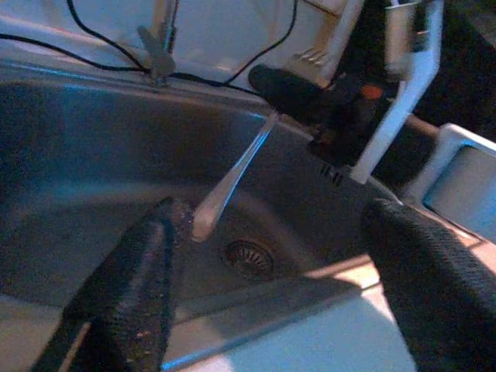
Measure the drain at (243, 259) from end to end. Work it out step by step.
Actual size ≈ 8.4 cm
Edges: (223, 259), (273, 259)
Size in pixels = 273 − 223 = 50 px
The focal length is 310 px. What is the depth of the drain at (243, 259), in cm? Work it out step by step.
Distance from the camera = focal length × actual size / size in pixels = 310 × 8.4 / 50 = 52.1 cm
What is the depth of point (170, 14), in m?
0.442
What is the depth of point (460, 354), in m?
0.061
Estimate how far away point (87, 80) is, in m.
0.402
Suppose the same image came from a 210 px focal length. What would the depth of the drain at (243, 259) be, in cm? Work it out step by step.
Distance from the camera = focal length × actual size / size in pixels = 210 × 8.4 / 50 = 35.3 cm
